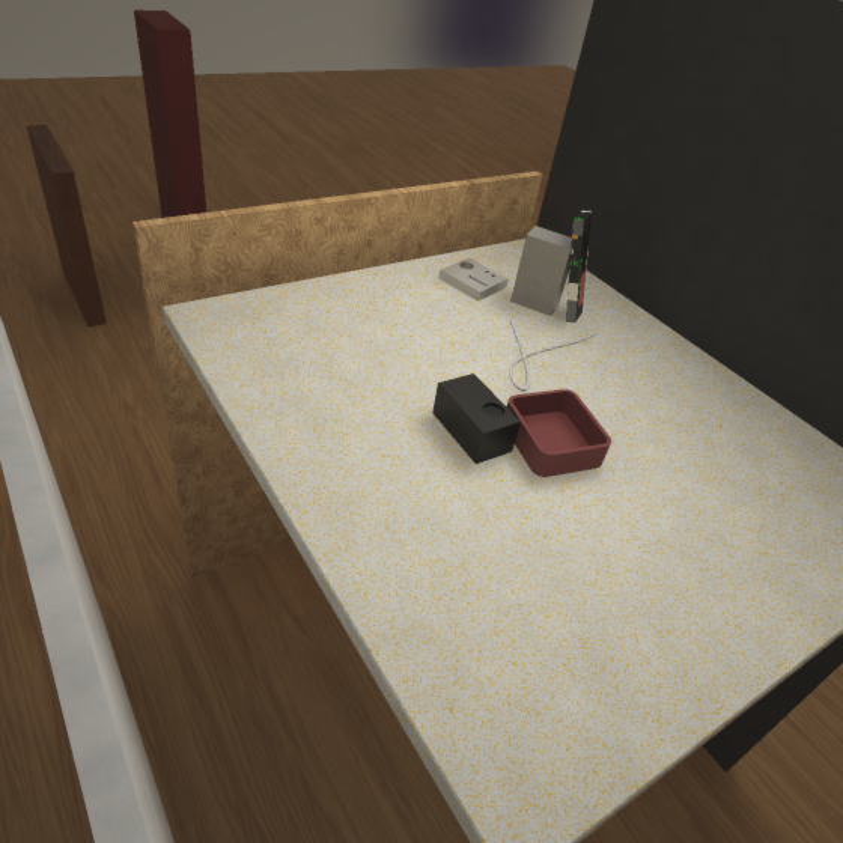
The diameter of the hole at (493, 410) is 3 centimetres.
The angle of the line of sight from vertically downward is 49 degrees.
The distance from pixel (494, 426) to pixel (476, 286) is 43 centimetres.
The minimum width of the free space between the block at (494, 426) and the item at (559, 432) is 1 centimetre.
